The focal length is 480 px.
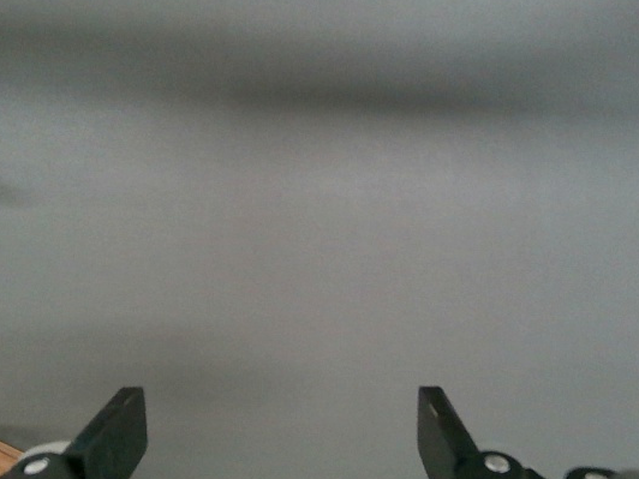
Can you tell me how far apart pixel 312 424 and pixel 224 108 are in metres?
0.429

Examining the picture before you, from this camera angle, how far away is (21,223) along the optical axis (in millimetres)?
593

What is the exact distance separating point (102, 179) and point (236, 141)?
17.3 cm

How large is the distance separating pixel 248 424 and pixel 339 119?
41.8 cm

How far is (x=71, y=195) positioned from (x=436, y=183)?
1.514 feet

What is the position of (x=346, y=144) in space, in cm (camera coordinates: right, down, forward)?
(3.4, -12.1, 60.4)

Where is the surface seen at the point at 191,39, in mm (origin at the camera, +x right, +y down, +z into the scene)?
(-158, -248, 582)

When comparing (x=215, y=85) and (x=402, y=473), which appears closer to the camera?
(x=215, y=85)

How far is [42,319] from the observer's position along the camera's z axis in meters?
0.607

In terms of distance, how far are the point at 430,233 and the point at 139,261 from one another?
375mm

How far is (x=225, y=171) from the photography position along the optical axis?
59.9cm

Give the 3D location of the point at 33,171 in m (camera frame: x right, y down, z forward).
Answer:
(-0.356, -0.085, 0.586)

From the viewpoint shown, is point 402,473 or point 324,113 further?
point 402,473

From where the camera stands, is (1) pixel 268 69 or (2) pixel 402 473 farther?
(2) pixel 402 473

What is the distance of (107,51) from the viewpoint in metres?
0.578

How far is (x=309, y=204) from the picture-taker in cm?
61.0

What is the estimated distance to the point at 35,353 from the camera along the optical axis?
2.006 ft

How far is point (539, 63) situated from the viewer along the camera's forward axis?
61.1cm

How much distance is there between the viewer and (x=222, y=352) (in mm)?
623

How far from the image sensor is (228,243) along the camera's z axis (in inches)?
23.95

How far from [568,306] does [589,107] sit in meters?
0.260
